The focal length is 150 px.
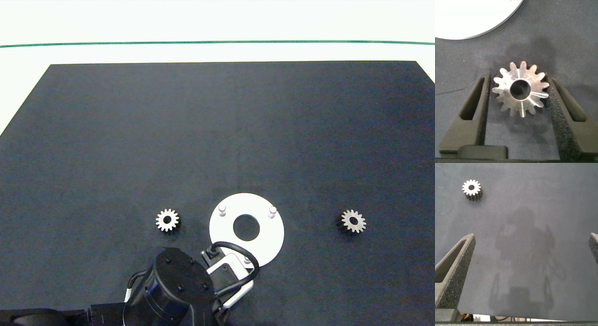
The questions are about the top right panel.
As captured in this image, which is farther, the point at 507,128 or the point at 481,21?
the point at 507,128

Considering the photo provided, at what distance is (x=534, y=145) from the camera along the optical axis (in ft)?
0.462

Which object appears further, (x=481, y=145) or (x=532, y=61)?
(x=532, y=61)

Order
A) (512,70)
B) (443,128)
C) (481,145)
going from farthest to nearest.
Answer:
(443,128), (512,70), (481,145)

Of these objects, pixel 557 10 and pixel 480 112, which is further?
pixel 557 10

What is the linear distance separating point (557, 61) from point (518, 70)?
0.039 metres

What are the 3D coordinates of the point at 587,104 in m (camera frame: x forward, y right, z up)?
(0.138, 0.064, -0.021)

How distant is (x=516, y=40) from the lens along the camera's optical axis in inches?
4.96

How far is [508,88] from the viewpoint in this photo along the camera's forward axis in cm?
11.2

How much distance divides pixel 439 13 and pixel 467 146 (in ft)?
0.348

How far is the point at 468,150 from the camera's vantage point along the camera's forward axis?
0.060 metres

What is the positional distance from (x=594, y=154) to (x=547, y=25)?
100mm

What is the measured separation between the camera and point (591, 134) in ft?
0.241

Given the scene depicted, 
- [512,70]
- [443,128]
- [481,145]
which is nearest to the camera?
[481,145]

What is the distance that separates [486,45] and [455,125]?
0.076m

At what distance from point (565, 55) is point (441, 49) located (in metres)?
0.109

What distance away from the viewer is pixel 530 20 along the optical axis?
125 millimetres

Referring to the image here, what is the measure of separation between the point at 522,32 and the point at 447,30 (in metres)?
0.062

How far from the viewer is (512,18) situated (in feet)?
0.405

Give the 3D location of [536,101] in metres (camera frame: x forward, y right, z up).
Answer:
(0.114, 0.015, -0.015)

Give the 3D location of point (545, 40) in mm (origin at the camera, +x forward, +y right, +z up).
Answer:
(128, 25, 35)

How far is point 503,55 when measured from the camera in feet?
0.417

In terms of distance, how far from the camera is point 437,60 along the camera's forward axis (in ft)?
0.408
